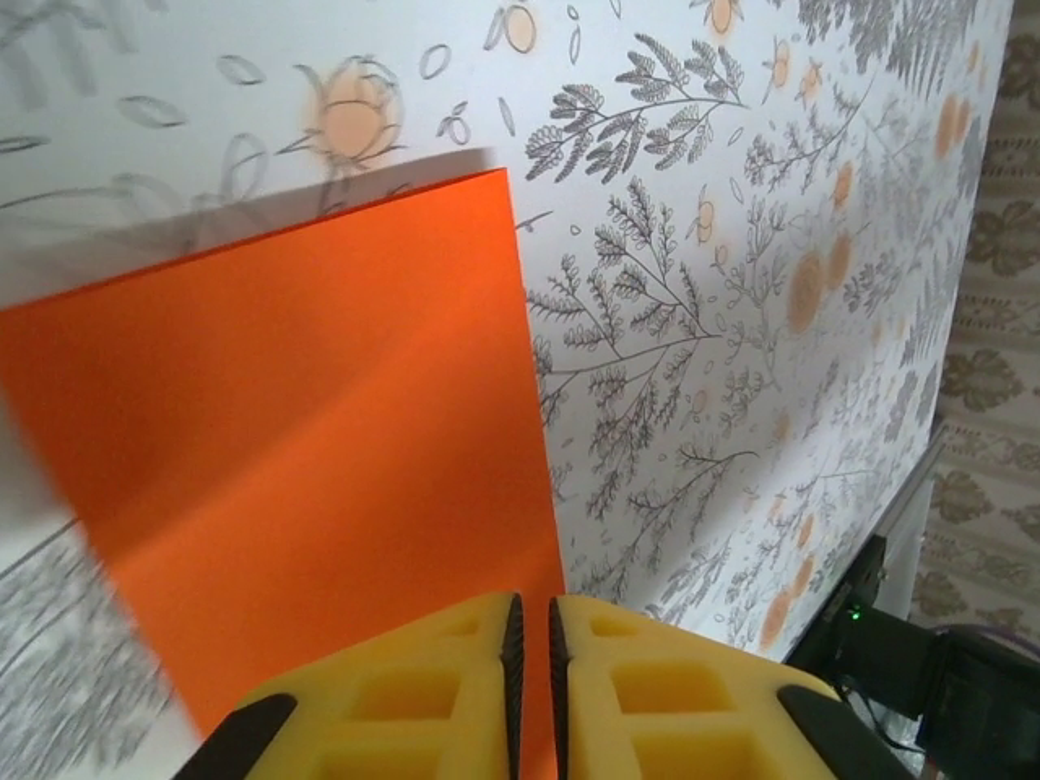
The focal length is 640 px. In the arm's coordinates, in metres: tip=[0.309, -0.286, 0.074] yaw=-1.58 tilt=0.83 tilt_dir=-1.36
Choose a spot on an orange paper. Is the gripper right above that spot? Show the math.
Orange paper: pixel (283, 423)
Going straight down, the gripper lands at: (339, 508)
Offset right in the picture ≈ -0.009 m
Offset up in the picture ≈ 0.022 m
Picture right, in the arm's axes = (cos(yaw), sin(yaw)) = (cos(-1.58), sin(-1.58)) = (-0.009, -1.000)
Picture up, in the arm's axes = (-sin(yaw), cos(yaw)) = (1.000, -0.009)
Move = offset right · picture right + offset up · picture up = -0.009 · (-0.009, -1.000) + 0.022 · (1.000, -0.009) = (0.022, 0.009) m
Target = tip + move = (0.309, -0.286) + (0.022, 0.009) = (0.331, -0.277) m
Distance to move = √(0.022² + 0.009²) = 0.024 m
Lined up (within 0.02 m)? 0.024 ≥ 0.02, so no
